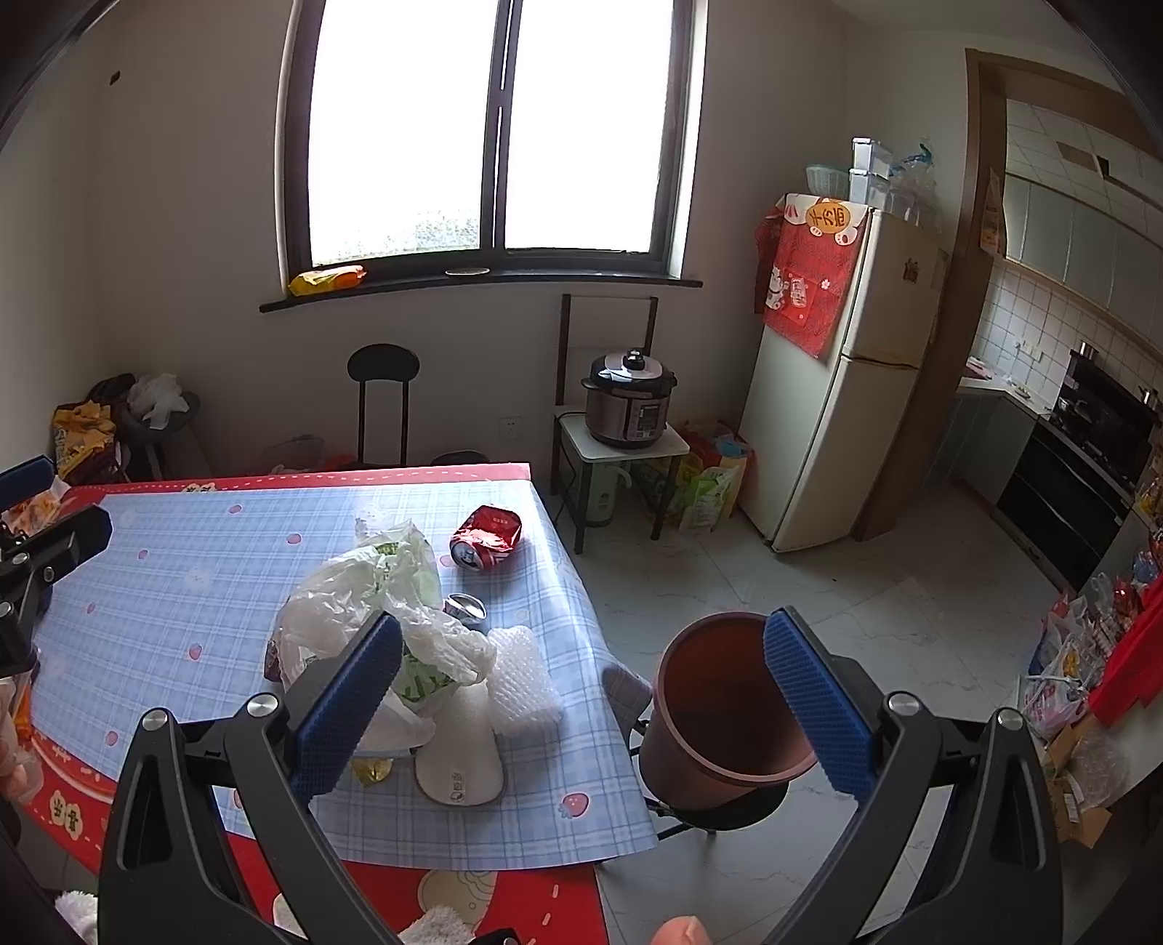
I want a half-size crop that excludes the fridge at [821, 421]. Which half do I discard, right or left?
right
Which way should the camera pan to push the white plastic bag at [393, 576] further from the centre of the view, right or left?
right
